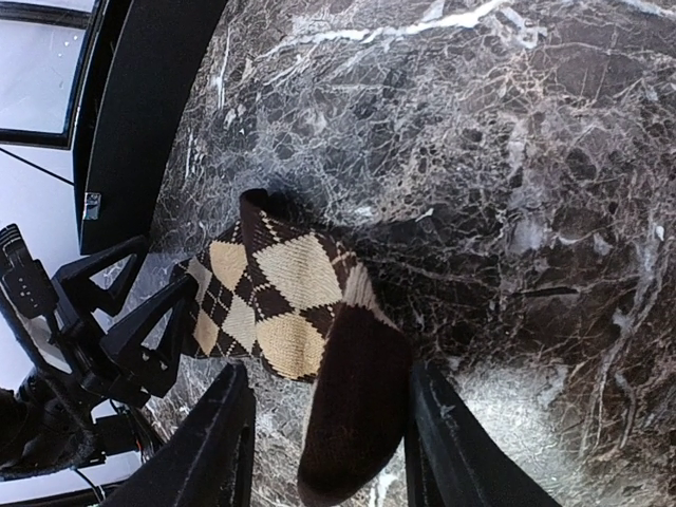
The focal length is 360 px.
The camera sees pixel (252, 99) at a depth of 21.0cm.
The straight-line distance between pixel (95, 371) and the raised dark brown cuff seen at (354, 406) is 18.3cm.
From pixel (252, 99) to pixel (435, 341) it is 17.6cm.
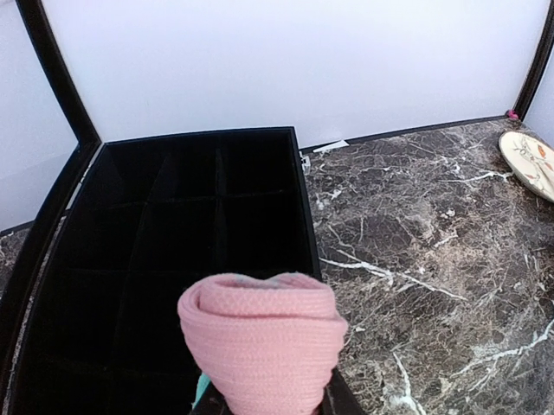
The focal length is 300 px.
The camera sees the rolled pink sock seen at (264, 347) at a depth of 6.0cm.
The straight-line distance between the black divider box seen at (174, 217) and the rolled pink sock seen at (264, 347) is 24.3cm.
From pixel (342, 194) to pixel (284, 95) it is 14.9cm.
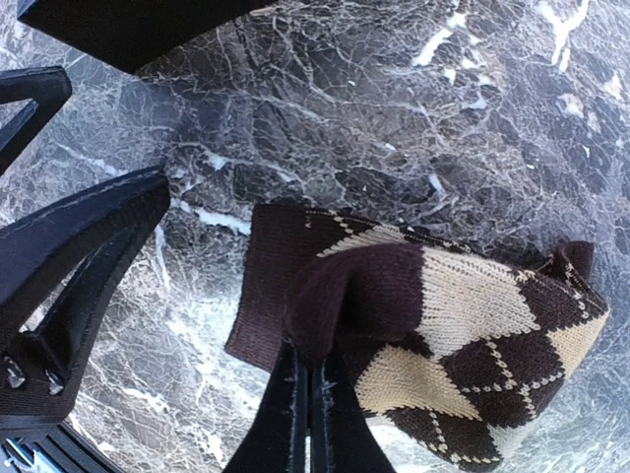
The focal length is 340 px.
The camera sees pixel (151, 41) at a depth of 12.8cm.
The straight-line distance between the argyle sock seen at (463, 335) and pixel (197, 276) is 11.5cm.
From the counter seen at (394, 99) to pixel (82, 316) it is 13.7cm.
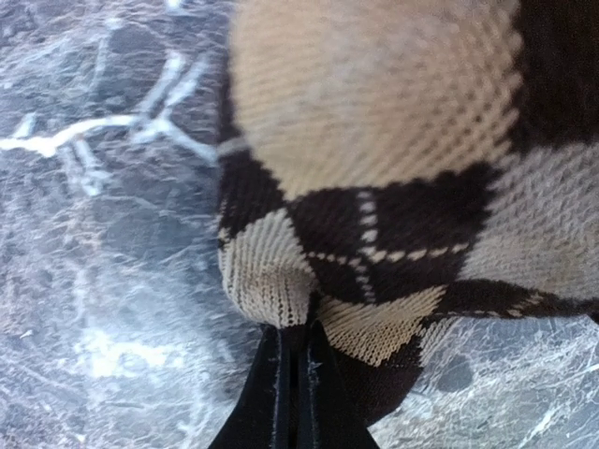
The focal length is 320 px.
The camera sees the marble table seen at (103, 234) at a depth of 9.4cm.
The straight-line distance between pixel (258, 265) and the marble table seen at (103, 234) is 5.4cm.
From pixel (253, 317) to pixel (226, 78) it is 7.3cm.
